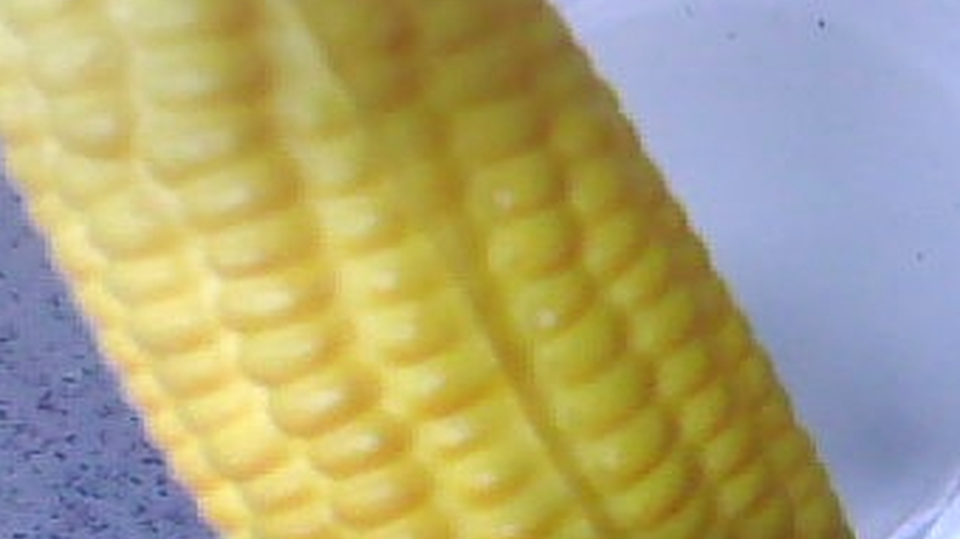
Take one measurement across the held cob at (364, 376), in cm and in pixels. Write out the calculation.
True size: about 4.1 cm
Endpoints: (185, 482), (669, 198)
Size in the image = sqrt((669 - 185)^2 + (482 - 198)^2) = 561 px
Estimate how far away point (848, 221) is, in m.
0.291
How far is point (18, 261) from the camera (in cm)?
33.0
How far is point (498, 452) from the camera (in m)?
0.096
